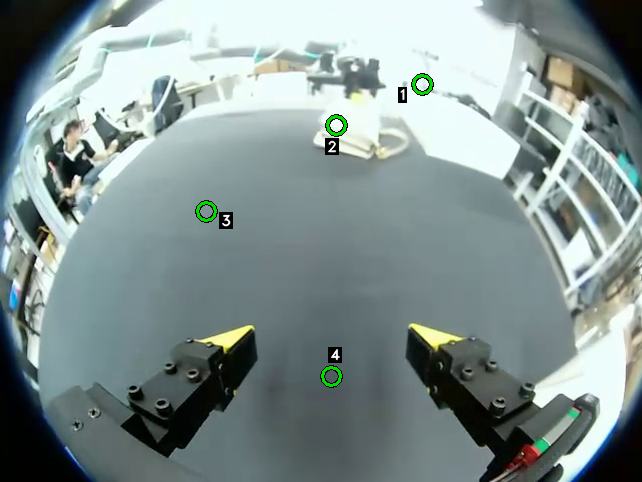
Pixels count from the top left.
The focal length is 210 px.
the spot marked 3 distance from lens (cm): 31.1
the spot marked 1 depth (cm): 146.2
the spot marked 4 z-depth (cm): 19.1
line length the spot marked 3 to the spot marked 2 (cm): 31.5
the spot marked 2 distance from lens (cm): 40.8
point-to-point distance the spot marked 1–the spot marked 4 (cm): 232.7
